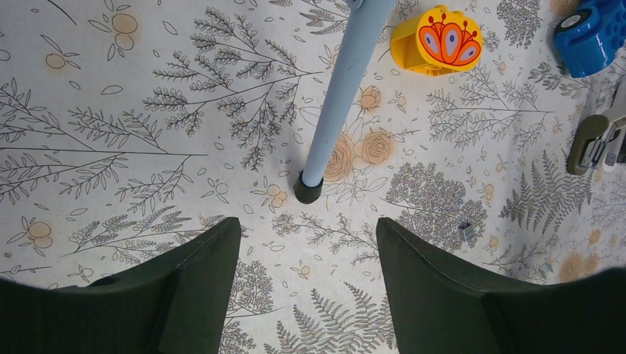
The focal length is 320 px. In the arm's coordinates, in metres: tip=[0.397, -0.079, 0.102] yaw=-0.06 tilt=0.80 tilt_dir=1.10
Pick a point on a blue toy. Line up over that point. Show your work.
Blue toy: pixel (590, 33)
Spot straight below the gripper: (264, 188)
Error right in the picture ≈ 0.295 m
Error up in the picture ≈ 0.132 m
Picture right, in the arm's axes = (cos(yaw), sin(yaw)) = (cos(-0.06), sin(-0.06)) = (0.998, -0.060)
Picture up, in the arm's axes = (-sin(yaw), cos(yaw)) = (0.060, 0.998)
Move = error right * picture right + error up * picture up = 0.295 * (0.998, -0.060) + 0.132 * (0.060, 0.998) = (0.302, 0.114) m
New position = tip + move = (0.397, -0.079) + (0.302, 0.114) = (0.699, 0.035) m
Length of the move = sqrt(0.302^2 + 0.114^2) = 0.323 m
Already lined up (within 0.02 m)? 0.323 >= 0.02, so no
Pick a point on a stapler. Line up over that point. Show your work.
Stapler: pixel (599, 132)
Spot straight below the gripper: (264, 188)
Error right in the picture ≈ 0.357 m
Error up in the picture ≈ 0.042 m
Picture right, in the arm's axes = (cos(yaw), sin(yaw)) = (cos(-0.06), sin(-0.06)) = (0.998, -0.060)
Picture up, in the arm's axes = (-sin(yaw), cos(yaw)) = (0.060, 0.998)
Move = error right * picture right + error up * picture up = 0.357 * (0.998, -0.060) + 0.042 * (0.060, 0.998) = (0.359, 0.020) m
New position = tip + move = (0.397, -0.079) + (0.359, 0.020) = (0.756, -0.059) m
Length of the move = sqrt(0.359^2 + 0.020^2) = 0.360 m
Already lined up (within 0.02 m)? 0.360 >= 0.02, so no
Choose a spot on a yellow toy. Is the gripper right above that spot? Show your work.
Yellow toy: pixel (438, 38)
Spot straight below the gripper: (264, 188)
Error right in the picture ≈ 0.121 m
Error up in the picture ≈ 0.108 m
Picture right, in the arm's axes = (cos(yaw), sin(yaw)) = (cos(-0.06), sin(-0.06)) = (0.998, -0.060)
Picture up, in the arm's axes = (-sin(yaw), cos(yaw)) = (0.060, 0.998)
Move = error right * picture right + error up * picture up = 0.121 * (0.998, -0.060) + 0.108 * (0.060, 0.998) = (0.127, 0.101) m
New position = tip + move = (0.397, -0.079) + (0.127, 0.101) = (0.524, 0.022) m
Length of the move = sqrt(0.127^2 + 0.101^2) = 0.162 m
Lined up (within 0.02 m)? 0.162 >= 0.02, so no
